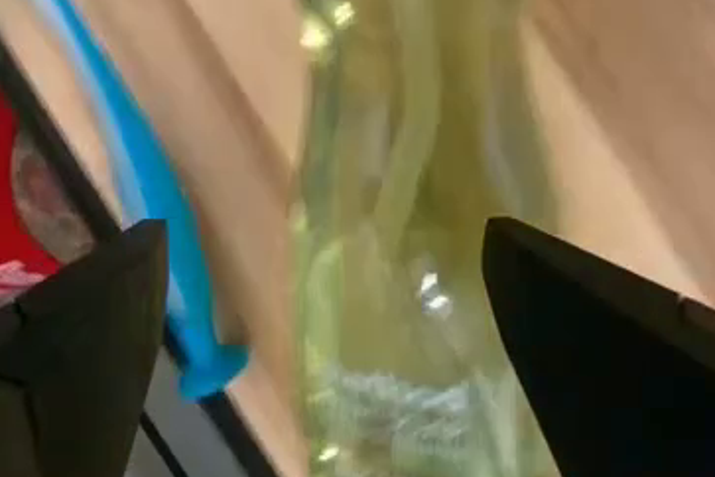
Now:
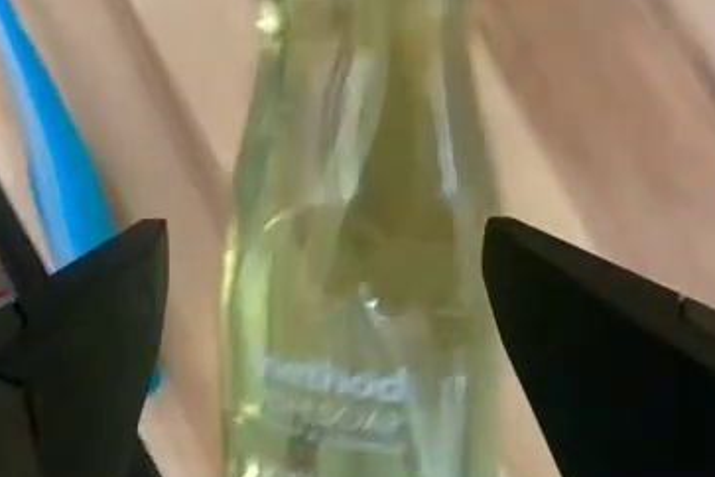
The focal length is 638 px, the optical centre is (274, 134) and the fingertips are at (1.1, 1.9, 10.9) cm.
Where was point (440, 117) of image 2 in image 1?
[497, 120]
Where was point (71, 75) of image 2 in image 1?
[143, 79]
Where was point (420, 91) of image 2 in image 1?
[472, 96]
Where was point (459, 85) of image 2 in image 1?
[517, 85]
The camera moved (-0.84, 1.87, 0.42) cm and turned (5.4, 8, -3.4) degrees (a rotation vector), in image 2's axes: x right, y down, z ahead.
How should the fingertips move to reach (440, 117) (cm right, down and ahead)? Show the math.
Same point in image 1: (497, 120)
Lens distortion: small
Without the rotation = (497, 120) rotated by (-5.4, -8, 3.4) degrees = (400, 190)
Disparity in y = 190 - 117 = 73 px
Pixels from centre = 190 - 134 = 56 px
Depth = (focal length · move down - pixels from centre · move ahead) / disparity = (638 · 1.87 - 56 · 0.42) / 73 = (1193.06 - 23.52) / 73 = 1169.54 / 73 = 16.0 cm
Right of the camera = (x - centre x) · depth / focal length = (440 - 274) · 16.0 / 638 = 4.2 cm
Down from the camera = (y - centre y) · depth / focal length = (117 - 134) · 16.0 / 638 = -0.4 cm
Offset = (right, down, depth) - fingertips = (4.2, -0.4, 16.0) - (1.1, 1.9, 10.9) = (3.1, -2.3, 5.1) cm
If I closed now, would that point be between the fingertips? no
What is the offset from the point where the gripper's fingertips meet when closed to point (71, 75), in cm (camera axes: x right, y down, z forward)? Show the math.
Same point in image 1: (143, 79)
Lens distortion: small
Without the rotation = (143, 79) rotated by (-5.4, -8, 3.4) degrees = (49, 128)
Disparity in y = 128 - 75 = 53 px
Pixels from centre = 128 - 134 = -6 px
Depth = (focal length · move down - pixels from centre · move ahead) / disparity = (638 · 1.87 - (-6) · 0.42) / 53 = (1193.06 - (-2.52)) / 53 = 1195.58 / 53 = 22.6 cm
Right of the camera = (x - centre x) · depth / focal length = (71 - 274) · 22.6 / 638 = -7.2 cm
Down from the camera = (y - centre y) · depth / focal length = (75 - 134) · 22.6 / 638 = -2.1 cm
Offset = (right, down, depth) - fingertips = (-7.2, -2.1, 22.6) - (1.1, 1.9, 10.9) = (-8.3, -4.0, 11.7) cm
If I closed now, would that point be between the fingertips? no
